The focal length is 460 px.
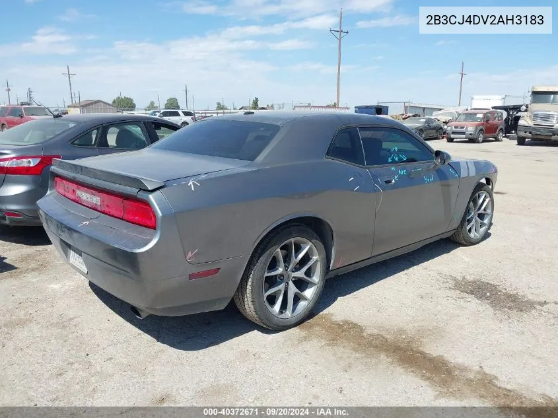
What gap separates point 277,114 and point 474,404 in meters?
2.49

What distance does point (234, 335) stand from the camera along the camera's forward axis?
3168 mm

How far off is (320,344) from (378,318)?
609 mm

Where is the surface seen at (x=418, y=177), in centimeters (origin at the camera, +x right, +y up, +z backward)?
(126, 29, -412)

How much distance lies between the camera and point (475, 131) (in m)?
23.8

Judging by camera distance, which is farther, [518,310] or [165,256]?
[518,310]

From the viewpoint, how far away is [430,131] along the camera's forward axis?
85.4 ft

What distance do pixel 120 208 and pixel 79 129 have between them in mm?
3046

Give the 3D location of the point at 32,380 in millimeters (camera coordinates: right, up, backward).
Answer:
(-1405, -976, -2607)

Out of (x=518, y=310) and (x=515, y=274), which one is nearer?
(x=518, y=310)

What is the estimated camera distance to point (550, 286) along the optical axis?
13.5ft

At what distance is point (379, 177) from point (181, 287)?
191 cm

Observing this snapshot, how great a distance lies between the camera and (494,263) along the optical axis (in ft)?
15.5

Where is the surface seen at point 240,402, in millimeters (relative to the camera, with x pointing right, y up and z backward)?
(-206, -1039, -2453)

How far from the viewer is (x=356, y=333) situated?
319 cm

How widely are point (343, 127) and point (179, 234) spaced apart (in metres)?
1.76

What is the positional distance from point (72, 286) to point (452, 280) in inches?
132

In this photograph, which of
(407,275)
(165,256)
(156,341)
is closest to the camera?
(165,256)

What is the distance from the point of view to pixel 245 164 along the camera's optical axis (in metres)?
3.01

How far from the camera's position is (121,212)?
2.73 m

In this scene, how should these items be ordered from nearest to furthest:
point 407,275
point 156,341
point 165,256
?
1. point 165,256
2. point 156,341
3. point 407,275

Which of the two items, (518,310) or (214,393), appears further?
(518,310)

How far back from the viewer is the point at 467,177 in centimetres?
484
